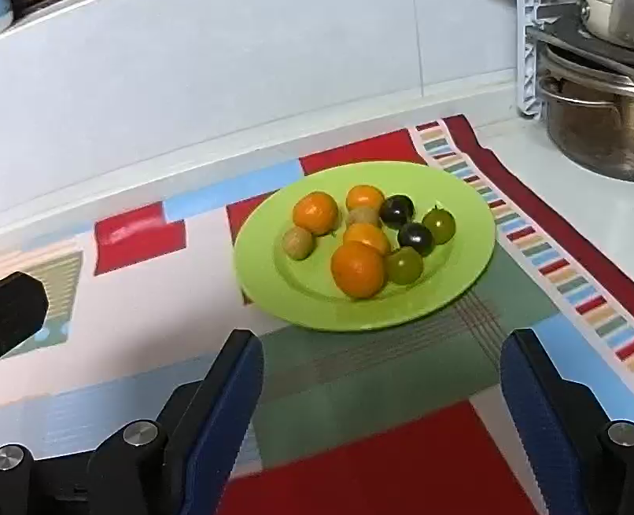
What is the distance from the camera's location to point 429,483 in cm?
24.3

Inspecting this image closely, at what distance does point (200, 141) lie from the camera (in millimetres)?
497

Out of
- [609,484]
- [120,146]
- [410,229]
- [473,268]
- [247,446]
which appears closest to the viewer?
[609,484]

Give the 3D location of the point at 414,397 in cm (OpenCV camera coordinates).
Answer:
(5.9, 8.8, 29.0)

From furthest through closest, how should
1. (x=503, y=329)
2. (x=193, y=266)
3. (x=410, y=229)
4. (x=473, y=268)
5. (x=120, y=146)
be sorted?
(x=120, y=146)
(x=193, y=266)
(x=410, y=229)
(x=473, y=268)
(x=503, y=329)

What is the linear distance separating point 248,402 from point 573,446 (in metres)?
0.071

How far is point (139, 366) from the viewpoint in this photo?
35.3cm

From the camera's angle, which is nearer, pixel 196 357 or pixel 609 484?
pixel 609 484

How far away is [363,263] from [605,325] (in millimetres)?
179

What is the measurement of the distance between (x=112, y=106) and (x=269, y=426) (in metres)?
0.351

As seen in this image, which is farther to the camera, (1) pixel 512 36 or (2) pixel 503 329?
(1) pixel 512 36

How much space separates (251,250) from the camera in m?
0.411

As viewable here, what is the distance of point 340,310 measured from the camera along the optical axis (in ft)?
1.114

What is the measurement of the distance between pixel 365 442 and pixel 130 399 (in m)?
0.174

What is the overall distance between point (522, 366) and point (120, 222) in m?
0.475

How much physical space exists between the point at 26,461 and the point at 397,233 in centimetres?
36.1

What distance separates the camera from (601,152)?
407 mm

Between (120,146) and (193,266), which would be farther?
(120,146)

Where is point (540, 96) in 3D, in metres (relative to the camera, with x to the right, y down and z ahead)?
(0.264, -0.191, 0.511)

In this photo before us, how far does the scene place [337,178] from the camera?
0.475 m

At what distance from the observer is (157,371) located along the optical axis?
1.138 feet

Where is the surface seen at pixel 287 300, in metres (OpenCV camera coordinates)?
(-0.022, 0.032, 0.358)
